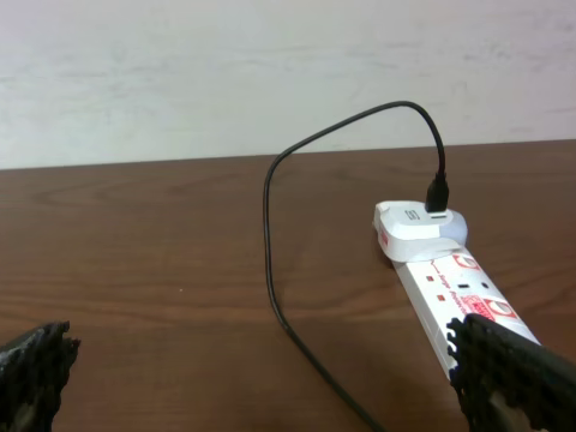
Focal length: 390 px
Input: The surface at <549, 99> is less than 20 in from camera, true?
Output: no
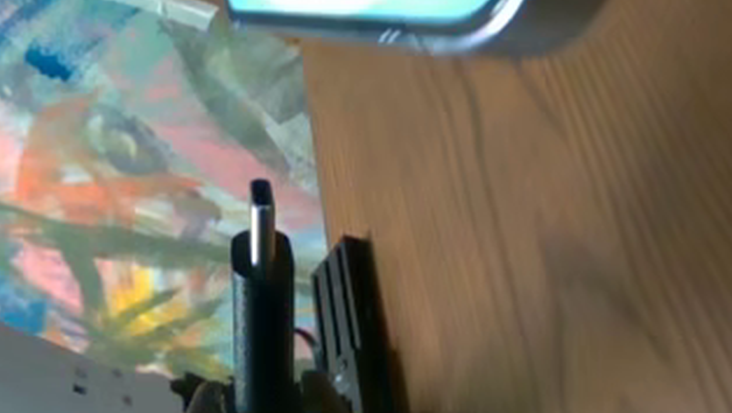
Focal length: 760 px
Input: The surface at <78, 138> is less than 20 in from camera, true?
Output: no
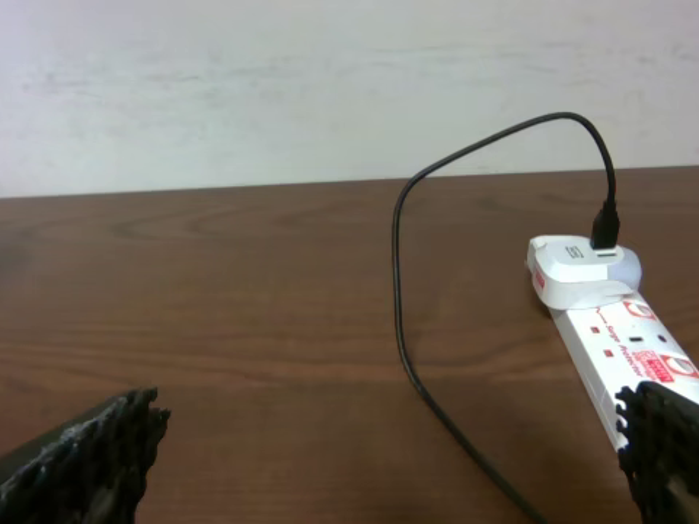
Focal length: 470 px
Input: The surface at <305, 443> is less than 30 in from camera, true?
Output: yes
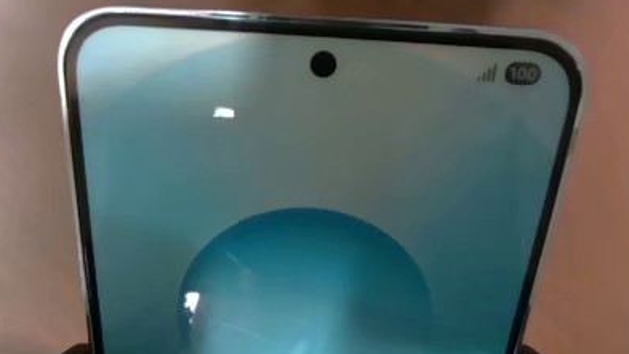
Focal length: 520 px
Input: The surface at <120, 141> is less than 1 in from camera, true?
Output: no
